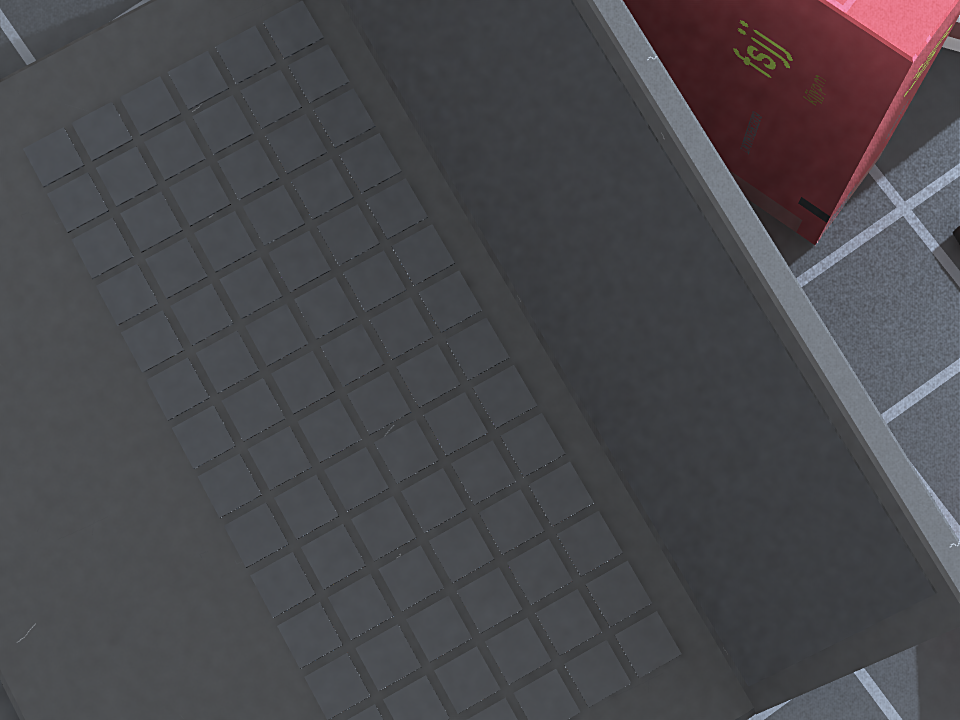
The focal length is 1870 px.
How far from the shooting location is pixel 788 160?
0.597 m

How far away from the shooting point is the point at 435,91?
1.986ft

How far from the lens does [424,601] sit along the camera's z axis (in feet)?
2.018

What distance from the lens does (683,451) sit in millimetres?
547

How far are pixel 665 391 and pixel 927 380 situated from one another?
14.3cm

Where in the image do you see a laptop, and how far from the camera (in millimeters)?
(420, 385), 630 millimeters

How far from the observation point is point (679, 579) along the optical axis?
614mm

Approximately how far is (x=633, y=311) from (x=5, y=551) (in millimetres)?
236

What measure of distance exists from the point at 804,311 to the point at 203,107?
28.9 centimetres

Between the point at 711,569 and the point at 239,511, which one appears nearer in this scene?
the point at 711,569

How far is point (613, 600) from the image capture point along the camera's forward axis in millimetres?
613

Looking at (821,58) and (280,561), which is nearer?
(821,58)

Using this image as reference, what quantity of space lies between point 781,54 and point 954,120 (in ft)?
0.497

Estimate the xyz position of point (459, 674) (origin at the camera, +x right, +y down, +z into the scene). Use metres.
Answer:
(-0.007, 0.103, 0.609)

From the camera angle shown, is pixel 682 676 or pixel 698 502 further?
pixel 682 676

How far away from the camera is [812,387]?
0.439m

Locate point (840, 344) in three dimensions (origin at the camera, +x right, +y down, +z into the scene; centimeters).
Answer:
(12.4, -0.5, 64.2)

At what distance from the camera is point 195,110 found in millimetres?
655
